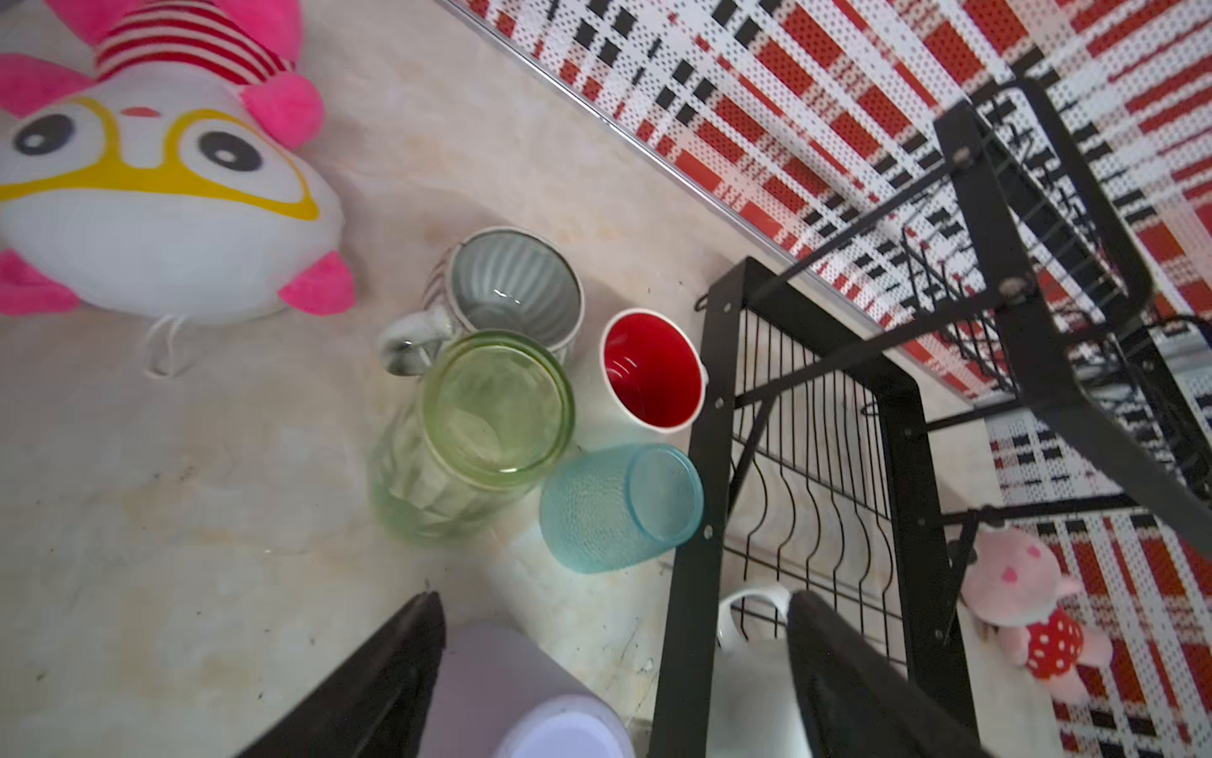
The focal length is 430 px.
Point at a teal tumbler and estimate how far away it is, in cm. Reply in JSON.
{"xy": [620, 509], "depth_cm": 22.7}
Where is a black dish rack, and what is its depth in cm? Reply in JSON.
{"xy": [1020, 277], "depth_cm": 19.2}
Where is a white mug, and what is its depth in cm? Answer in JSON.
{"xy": [755, 724], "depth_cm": 22.3}
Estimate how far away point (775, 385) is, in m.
0.300
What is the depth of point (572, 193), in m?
0.416
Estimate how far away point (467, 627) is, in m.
0.245
